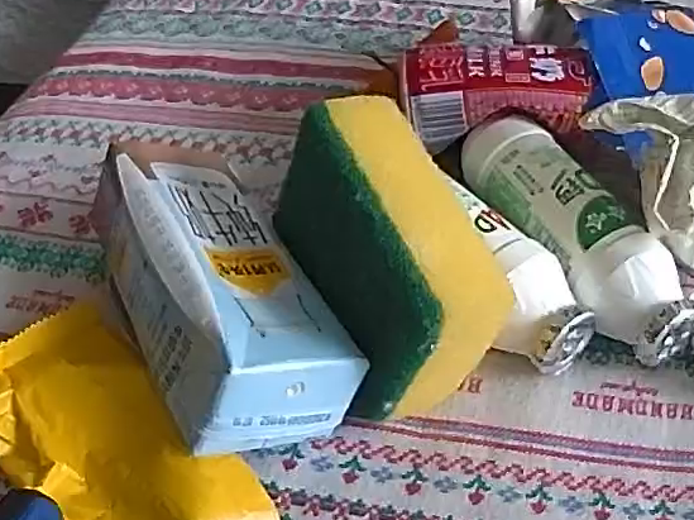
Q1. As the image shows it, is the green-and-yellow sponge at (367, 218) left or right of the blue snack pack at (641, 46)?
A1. left

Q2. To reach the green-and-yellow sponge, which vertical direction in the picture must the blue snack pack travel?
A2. down

